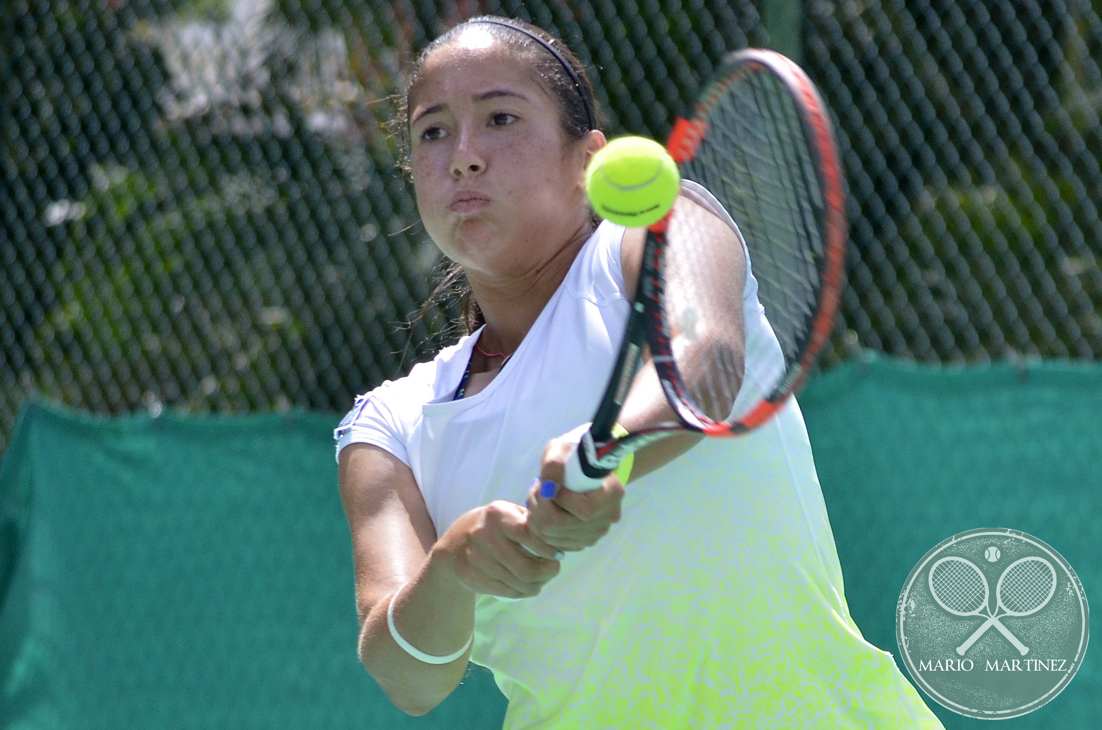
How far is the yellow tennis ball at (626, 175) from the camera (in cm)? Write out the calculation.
Edges: (584, 180), (680, 180)
Physical size ≈ 7.0 cm
Size in pixels = 680 - 584 = 96 px
Focal length ≈ 9310 px
Depth = focal length * physical size / size in pixels = 9310 * 7.0 / 96 = 678.9 cm
